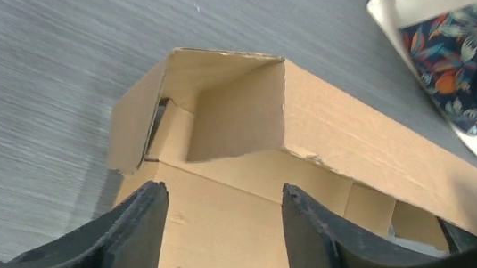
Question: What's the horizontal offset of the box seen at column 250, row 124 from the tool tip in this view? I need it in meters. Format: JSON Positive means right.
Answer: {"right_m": 0.016}

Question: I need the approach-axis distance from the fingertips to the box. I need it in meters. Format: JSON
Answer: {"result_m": 0.063}

